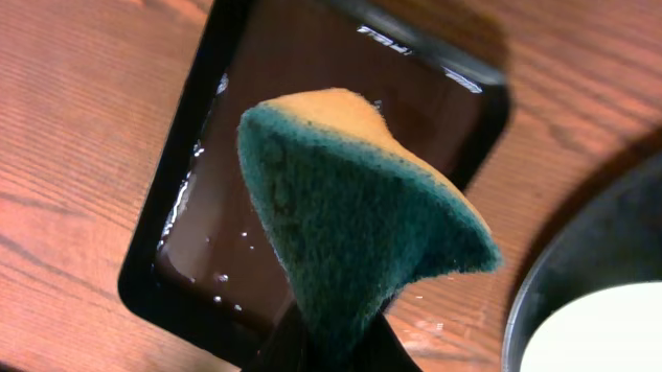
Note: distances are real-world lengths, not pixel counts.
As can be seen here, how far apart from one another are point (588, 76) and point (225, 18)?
0.238 meters

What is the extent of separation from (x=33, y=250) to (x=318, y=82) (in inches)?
11.83

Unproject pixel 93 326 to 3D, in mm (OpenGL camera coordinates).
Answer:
(-226, -134, -321)

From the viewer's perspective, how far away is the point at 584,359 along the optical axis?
0.849 ft

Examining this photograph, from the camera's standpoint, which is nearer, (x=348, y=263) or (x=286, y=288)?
(x=348, y=263)

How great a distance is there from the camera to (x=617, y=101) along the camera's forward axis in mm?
221

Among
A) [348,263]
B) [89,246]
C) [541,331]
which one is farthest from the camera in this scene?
[89,246]

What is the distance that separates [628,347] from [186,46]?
39.9 centimetres

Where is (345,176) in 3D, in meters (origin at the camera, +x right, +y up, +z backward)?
(0.003, 0.002, -0.068)

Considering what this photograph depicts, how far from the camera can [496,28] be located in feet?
0.716

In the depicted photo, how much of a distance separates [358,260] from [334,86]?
0.187 m

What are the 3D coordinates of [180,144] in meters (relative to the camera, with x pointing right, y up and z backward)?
(-0.105, 0.029, -0.237)

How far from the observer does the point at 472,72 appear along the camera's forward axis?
226 mm

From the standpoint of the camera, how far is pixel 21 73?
26.6 centimetres

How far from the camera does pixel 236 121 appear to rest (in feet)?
0.822

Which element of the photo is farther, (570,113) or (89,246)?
(89,246)

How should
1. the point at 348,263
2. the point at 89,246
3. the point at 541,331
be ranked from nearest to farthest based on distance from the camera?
the point at 348,263 → the point at 541,331 → the point at 89,246

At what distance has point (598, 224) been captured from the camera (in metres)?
0.229

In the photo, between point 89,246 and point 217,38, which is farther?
point 89,246

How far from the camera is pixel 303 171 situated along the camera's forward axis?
0.223 feet

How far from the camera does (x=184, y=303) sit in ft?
0.947

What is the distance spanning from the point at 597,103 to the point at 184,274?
0.335m
